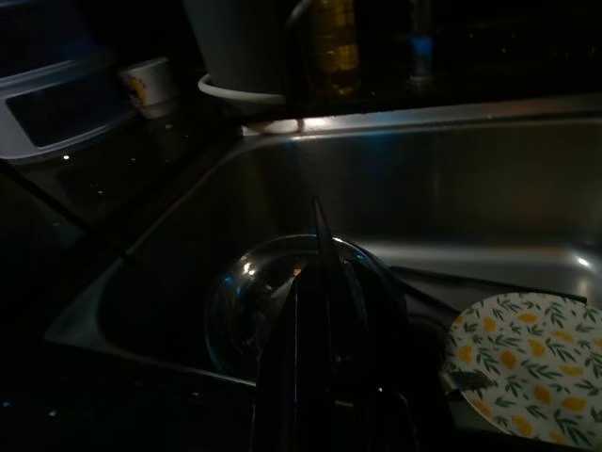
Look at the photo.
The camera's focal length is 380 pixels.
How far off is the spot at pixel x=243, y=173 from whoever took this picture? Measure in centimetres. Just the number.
54.2

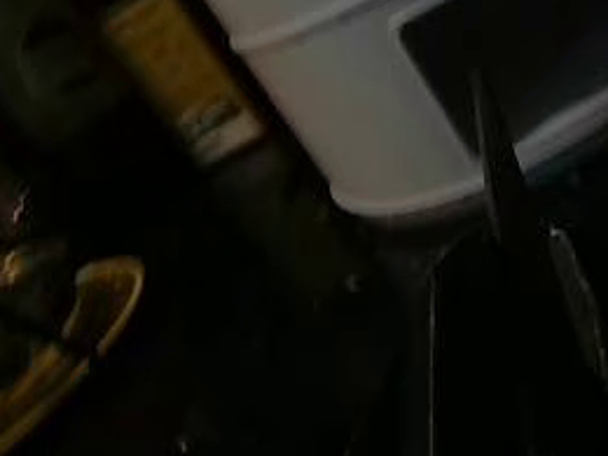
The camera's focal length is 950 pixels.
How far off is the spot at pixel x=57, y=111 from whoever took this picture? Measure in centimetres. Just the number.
74.9

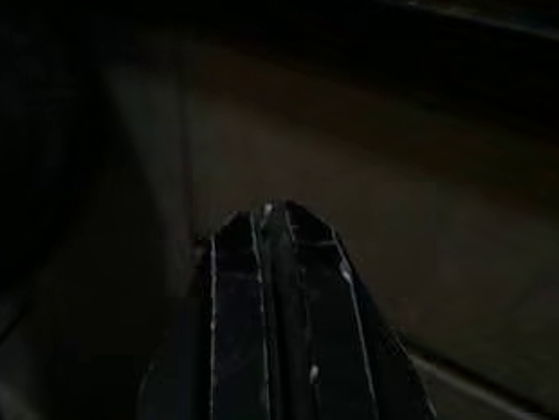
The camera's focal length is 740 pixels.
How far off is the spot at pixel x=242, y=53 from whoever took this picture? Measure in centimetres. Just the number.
46.2

